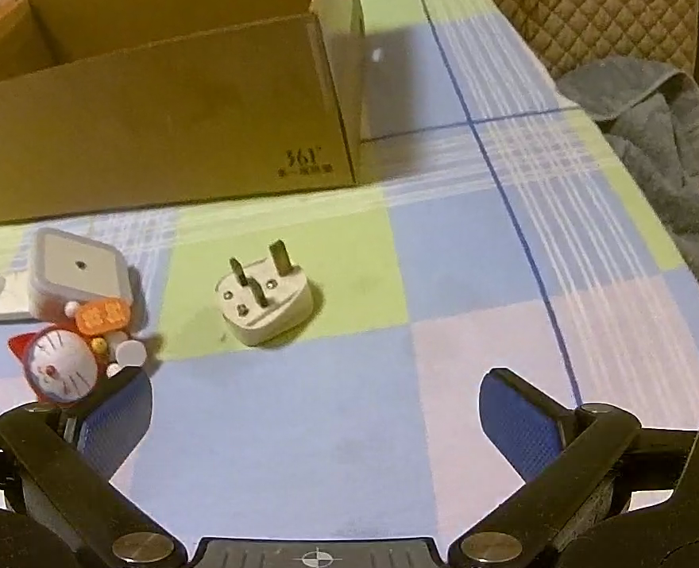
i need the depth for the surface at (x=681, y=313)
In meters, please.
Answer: 0.282
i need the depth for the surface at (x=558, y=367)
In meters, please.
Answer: 0.280
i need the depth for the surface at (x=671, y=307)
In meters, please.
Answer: 0.286
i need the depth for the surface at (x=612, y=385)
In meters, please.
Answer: 0.265
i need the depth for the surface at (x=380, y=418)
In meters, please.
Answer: 0.280
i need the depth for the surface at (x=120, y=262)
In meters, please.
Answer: 0.359
